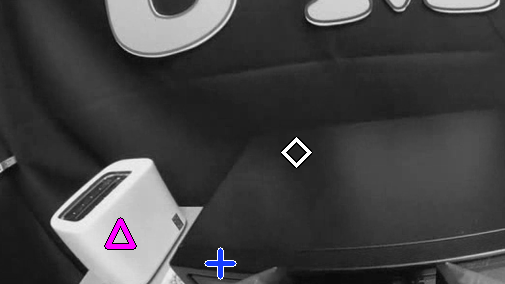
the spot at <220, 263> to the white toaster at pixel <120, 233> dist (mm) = 265
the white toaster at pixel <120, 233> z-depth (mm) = 390
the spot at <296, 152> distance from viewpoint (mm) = 303
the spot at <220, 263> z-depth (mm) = 189
